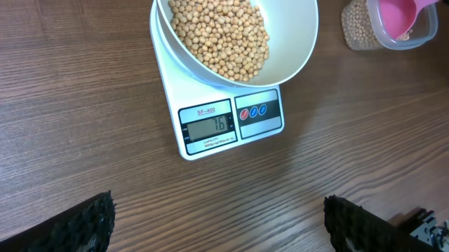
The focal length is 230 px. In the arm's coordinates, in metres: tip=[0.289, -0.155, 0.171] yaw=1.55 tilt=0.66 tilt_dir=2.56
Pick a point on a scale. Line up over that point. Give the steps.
Scale: at (225, 116)
Where the gripper would land: (164, 167)
Offset right in the image ≈ 0.069 m
Offset up in the image ≈ 0.062 m
Image right, in the arm's axes = (cos(yaw), sin(yaw)) = (cos(1.55), sin(1.55)) = (0.021, 1.000)
Image up, in the arm's axes = (-sin(yaw), cos(yaw)) = (-1.000, 0.021)
Move = offset right × image right + offset up × image up = 0.069 × (0.021, 1.000) + 0.062 × (-1.000, 0.021) = (-0.061, 0.070) m
New position = tip + move = (0.289, -0.155) + (-0.061, 0.070) = (0.228, -0.085) m
Length of the move = √((-0.061)² + 0.070²) = 0.093 m
Already lined up (within 0.02 m)? 0.093 ≥ 0.02, so no
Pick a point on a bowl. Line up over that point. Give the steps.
Bowl: at (290, 16)
Where the gripper would land: (164, 167)
Offset right in the image ≈ 0.125 m
Offset up in the image ≈ 0.175 m
Image right, in the arm's axes = (cos(yaw), sin(yaw)) = (cos(1.55), sin(1.55)) = (0.021, 1.000)
Image up, in the arm's axes = (-sin(yaw), cos(yaw)) = (-1.000, 0.021)
Move = offset right × image right + offset up × image up = 0.125 × (0.021, 1.000) + 0.175 × (-1.000, 0.021) = (-0.172, 0.129) m
New position = tip + move = (0.289, -0.155) + (-0.172, 0.129) = (0.117, -0.026) m
Length of the move = √((-0.172)² + 0.129²) = 0.215 m
Already lined up (within 0.02 m)? 0.215 ≥ 0.02, so no
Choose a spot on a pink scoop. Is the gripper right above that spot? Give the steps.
Pink scoop: at (400, 10)
Where the gripper would land: (164, 167)
Offset right in the image ≈ 0.329 m
Offset up in the image ≈ 0.233 m
Image right, in the arm's axes = (cos(yaw), sin(yaw)) = (cos(1.55), sin(1.55)) = (0.021, 1.000)
Image up, in the arm's axes = (-sin(yaw), cos(yaw)) = (-1.000, 0.021)
Move = offset right × image right + offset up × image up = 0.329 × (0.021, 1.000) + 0.233 × (-1.000, 0.021) = (-0.226, 0.334) m
New position = tip + move = (0.289, -0.155) + (-0.226, 0.334) = (0.063, 0.179) m
Length of the move = √((-0.226)² + 0.334²) = 0.403 m
Lined up (within 0.02 m)? 0.403 ≥ 0.02, so no
